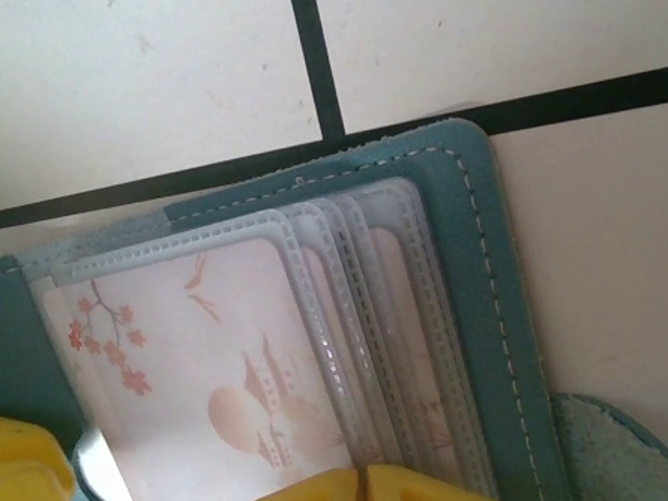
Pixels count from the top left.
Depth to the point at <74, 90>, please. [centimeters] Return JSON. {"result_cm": 11.2}
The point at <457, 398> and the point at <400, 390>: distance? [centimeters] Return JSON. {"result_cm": 0.8}
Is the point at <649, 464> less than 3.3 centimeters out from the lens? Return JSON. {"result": false}
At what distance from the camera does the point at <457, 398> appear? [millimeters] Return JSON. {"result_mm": 83}
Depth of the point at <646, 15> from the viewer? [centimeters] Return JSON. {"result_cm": 6.6}
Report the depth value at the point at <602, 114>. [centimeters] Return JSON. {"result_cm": 7.1}
